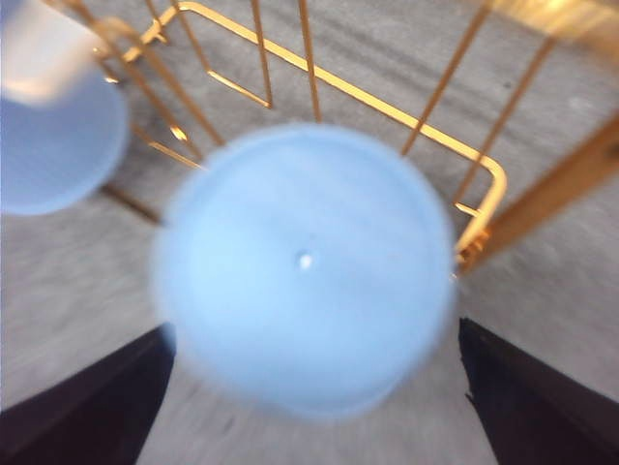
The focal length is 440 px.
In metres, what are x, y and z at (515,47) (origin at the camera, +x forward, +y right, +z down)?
(0.259, 0.117, -0.108)

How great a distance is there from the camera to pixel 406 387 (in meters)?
0.212

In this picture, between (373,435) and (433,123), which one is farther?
(433,123)

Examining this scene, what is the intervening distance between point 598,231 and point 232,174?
214mm

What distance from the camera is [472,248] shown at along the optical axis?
0.175 m

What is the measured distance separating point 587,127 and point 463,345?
186 millimetres

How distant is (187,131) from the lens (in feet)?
0.840

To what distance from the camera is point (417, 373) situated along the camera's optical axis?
21.4cm

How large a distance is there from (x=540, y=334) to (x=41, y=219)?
272mm

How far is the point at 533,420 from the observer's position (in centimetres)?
8.9

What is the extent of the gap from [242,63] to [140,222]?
112 millimetres

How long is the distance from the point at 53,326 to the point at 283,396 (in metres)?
0.203

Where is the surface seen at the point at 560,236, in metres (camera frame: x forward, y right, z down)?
(0.228, 0.126, 0.003)

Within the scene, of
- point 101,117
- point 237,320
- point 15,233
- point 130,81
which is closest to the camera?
point 237,320

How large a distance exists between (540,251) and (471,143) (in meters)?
0.068

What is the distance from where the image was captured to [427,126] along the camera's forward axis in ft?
0.814

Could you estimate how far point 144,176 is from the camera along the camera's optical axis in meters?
0.250

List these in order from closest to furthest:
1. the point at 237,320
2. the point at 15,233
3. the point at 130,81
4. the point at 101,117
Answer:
the point at 237,320 < the point at 101,117 < the point at 15,233 < the point at 130,81

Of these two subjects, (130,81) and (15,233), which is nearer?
(15,233)

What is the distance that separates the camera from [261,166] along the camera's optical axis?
0.090 meters

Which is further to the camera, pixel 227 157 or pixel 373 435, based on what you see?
pixel 373 435

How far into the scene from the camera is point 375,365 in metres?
0.078

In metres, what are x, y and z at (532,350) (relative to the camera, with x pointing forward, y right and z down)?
(0.214, 0.105, 0.058)
